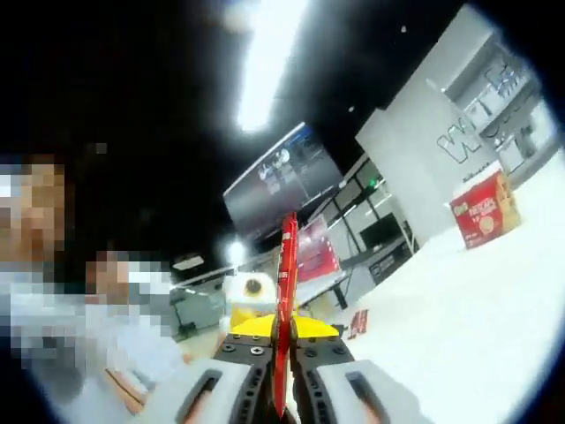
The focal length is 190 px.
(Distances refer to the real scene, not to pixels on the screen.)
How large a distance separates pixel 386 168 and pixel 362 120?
879 millimetres

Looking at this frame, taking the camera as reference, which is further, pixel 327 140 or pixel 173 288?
pixel 173 288

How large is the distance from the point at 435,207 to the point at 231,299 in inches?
109.76

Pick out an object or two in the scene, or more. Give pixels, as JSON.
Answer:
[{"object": "table", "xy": [477, 300]}, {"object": "red box", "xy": [481, 209]}]

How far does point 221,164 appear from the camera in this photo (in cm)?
241.2

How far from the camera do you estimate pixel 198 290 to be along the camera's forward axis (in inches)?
181.31

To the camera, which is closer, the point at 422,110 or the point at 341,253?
the point at 422,110

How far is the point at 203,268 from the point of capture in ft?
16.198

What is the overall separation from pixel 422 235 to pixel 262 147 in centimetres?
267.9

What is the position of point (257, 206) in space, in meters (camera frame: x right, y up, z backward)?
(-0.128, 0.110, -0.899)

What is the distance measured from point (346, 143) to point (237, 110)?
6.888 ft

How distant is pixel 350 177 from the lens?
4089 mm

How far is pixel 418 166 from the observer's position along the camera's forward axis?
2.005 metres

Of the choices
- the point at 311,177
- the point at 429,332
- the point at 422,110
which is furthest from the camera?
the point at 422,110

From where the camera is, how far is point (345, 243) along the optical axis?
4959 mm

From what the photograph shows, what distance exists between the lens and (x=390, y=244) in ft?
7.683

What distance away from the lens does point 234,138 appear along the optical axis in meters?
2.089

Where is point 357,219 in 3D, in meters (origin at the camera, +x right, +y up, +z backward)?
(1.796, 0.228, -4.285)
